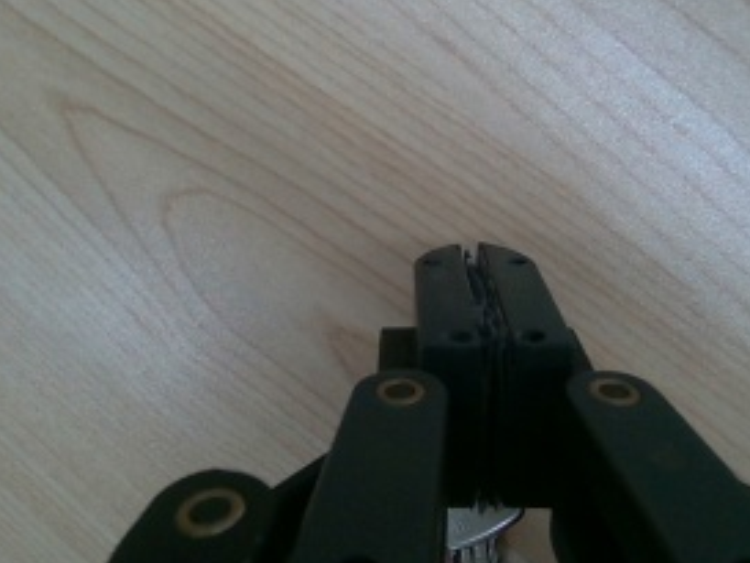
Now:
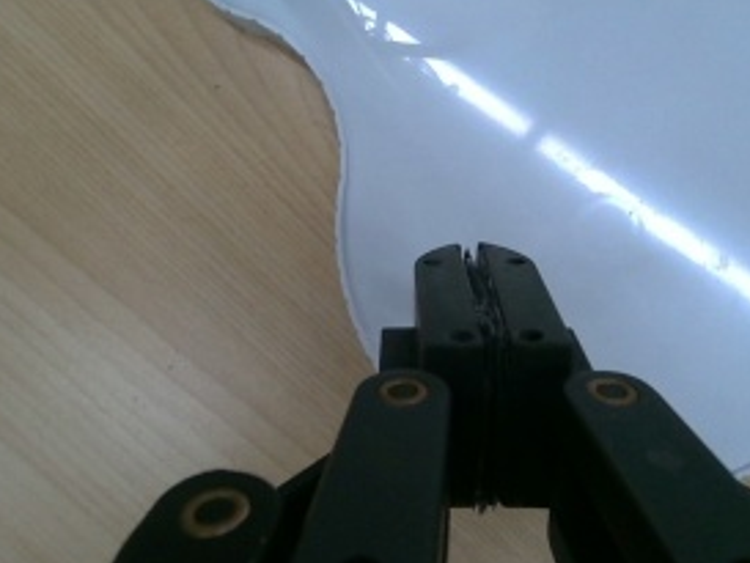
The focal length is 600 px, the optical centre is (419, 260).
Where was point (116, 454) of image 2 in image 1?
out of view
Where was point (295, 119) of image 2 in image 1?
out of view
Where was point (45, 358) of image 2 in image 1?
out of view
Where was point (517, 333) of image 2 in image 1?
on the gripper
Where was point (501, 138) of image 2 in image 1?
out of view
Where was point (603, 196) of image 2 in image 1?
out of view
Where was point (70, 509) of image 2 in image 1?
out of view
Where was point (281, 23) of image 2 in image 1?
out of view
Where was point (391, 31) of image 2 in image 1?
out of view
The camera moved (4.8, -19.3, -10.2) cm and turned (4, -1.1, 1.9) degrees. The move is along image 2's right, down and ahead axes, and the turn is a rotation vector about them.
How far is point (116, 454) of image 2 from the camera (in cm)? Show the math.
In image 1: out of view, so can't triangulate
Depth: about 22.1 cm
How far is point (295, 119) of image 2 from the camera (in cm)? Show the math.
In image 1: out of view, so can't triangulate
Depth: about 20.7 cm
